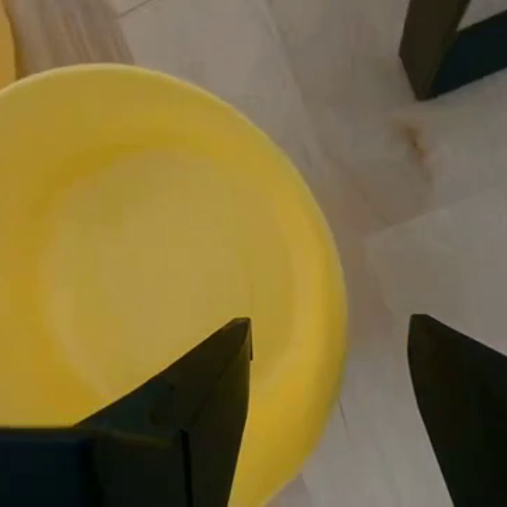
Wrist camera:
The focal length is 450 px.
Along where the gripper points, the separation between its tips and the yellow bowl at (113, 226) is 3.9 centimeters.
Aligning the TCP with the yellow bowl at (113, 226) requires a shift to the left.
